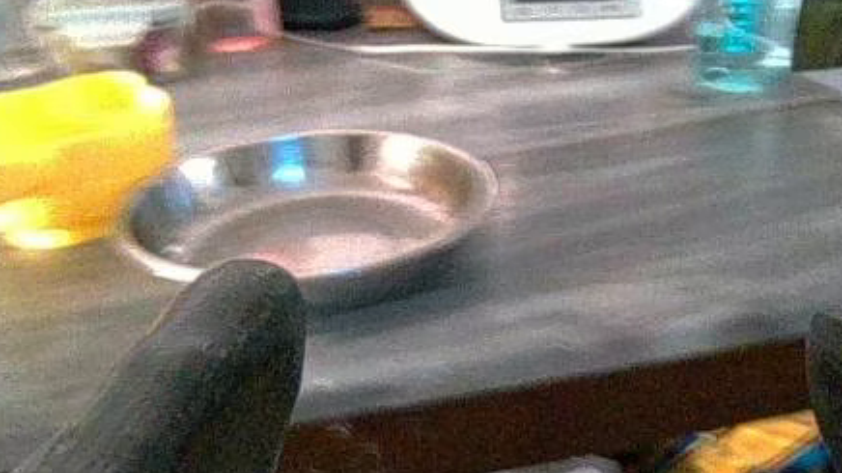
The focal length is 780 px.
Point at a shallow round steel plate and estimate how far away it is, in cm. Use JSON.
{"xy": [352, 209], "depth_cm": 39.0}
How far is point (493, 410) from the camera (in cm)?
29.3
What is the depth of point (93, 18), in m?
0.565
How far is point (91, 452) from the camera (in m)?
0.062
